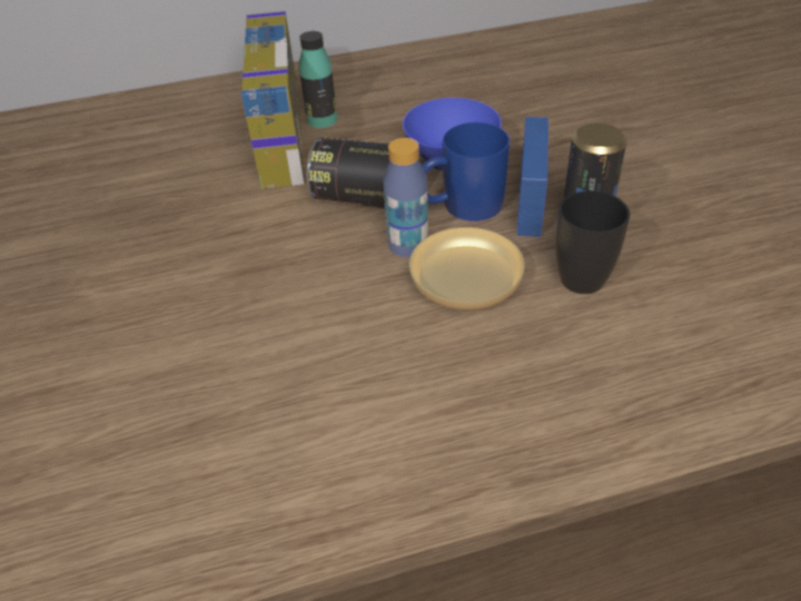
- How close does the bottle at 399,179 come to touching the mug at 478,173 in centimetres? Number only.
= 2
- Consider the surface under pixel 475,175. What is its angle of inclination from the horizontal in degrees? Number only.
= 89
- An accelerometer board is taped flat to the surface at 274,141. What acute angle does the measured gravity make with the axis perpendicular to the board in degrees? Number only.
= 90
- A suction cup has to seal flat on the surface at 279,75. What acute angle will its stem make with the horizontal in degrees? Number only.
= 90
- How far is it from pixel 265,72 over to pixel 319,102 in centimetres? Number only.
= 14
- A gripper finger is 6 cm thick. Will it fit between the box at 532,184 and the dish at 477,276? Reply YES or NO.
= NO
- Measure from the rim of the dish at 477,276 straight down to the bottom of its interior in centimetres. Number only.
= 2
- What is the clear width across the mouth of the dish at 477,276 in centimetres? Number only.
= 12
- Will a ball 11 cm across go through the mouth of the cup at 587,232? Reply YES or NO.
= NO
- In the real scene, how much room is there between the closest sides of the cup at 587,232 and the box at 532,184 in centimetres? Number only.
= 5
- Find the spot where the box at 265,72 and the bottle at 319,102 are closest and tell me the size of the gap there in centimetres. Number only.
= 1
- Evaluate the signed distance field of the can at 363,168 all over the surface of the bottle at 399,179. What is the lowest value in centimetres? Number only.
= 2
